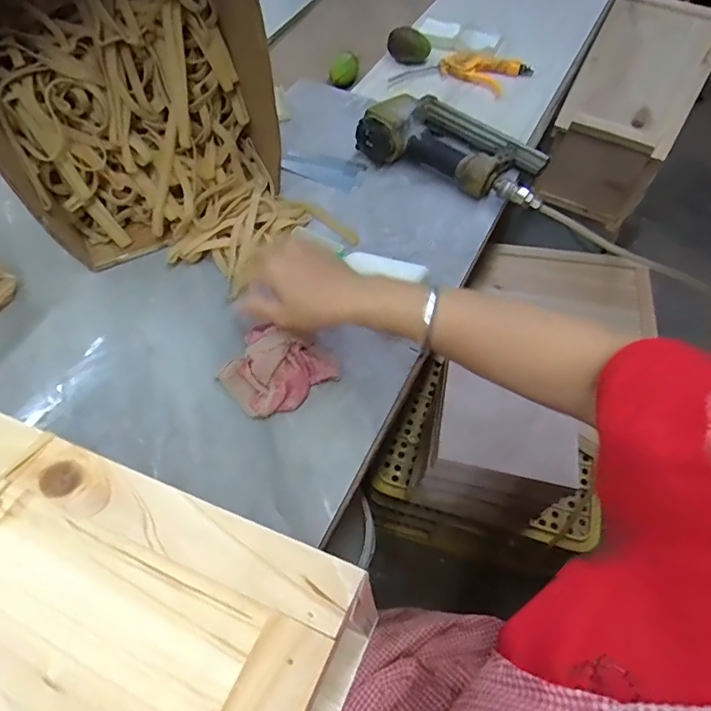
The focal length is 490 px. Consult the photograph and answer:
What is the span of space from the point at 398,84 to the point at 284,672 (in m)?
0.891

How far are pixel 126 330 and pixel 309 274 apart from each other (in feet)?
0.829

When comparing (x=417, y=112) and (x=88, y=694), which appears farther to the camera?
(x=417, y=112)

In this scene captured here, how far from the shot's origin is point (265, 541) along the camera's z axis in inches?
8.09

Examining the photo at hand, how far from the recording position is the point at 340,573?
19.6 centimetres

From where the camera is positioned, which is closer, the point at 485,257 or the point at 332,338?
the point at 332,338

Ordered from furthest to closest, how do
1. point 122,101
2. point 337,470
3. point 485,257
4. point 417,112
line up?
point 485,257, point 417,112, point 122,101, point 337,470

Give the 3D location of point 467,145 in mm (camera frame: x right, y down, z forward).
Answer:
(158, -298, 692)

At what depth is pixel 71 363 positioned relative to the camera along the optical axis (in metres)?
0.532

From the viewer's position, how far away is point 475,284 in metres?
1.077

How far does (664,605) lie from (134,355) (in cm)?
51.2

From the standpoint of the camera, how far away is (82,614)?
20.5 centimetres

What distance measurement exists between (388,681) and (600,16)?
1149 mm

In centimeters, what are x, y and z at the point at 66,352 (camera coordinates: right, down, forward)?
(-31.9, -0.4, 53.9)

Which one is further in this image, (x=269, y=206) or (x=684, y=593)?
(x=269, y=206)

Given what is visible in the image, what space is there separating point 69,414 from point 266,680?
0.418 m

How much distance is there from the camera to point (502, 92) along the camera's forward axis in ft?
2.539

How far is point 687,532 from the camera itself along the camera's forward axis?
0.225 meters

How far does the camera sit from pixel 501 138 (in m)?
0.689

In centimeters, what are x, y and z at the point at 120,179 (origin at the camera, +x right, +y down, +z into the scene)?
(-27.5, -20.7, 57.2)

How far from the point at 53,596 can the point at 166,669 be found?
0.203 ft

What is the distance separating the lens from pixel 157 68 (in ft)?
1.756

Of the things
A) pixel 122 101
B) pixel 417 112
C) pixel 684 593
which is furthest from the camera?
pixel 417 112
